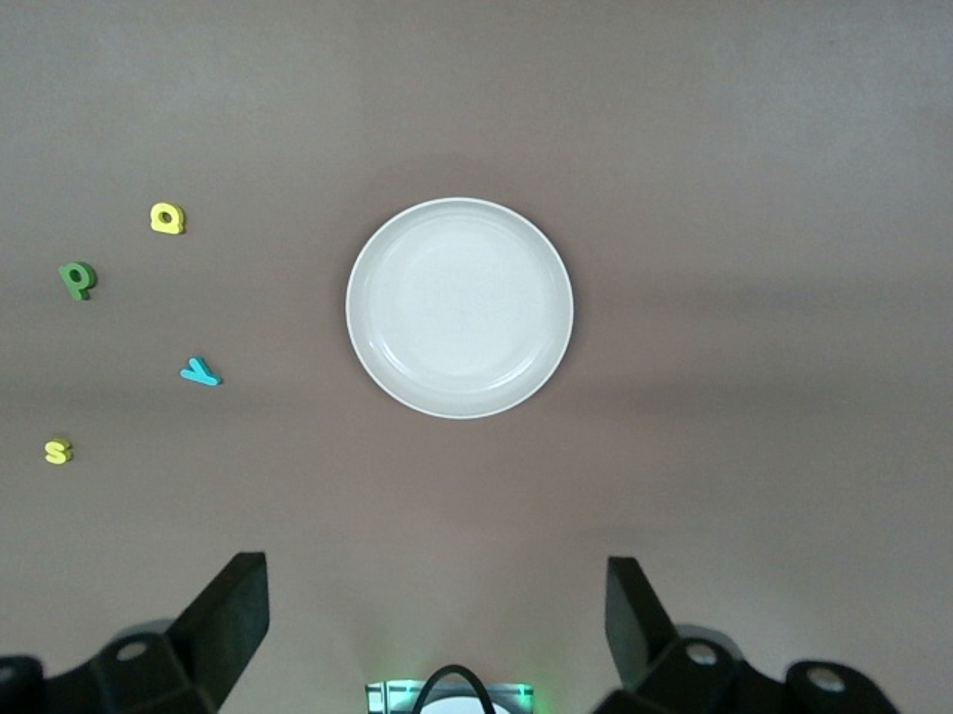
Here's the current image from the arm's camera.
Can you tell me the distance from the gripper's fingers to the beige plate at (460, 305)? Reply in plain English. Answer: Around 37.4 cm to the beige plate at (460, 305).
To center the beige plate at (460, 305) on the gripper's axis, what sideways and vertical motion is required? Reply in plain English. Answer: Move the gripper 0.3 cm left and 6.6 cm up.
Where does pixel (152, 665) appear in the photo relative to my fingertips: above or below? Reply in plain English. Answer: Pixel (152, 665) appears below the fingertips in the photo.
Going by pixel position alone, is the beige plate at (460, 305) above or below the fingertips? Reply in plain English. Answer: The beige plate at (460, 305) appears above the fingertips in the image.
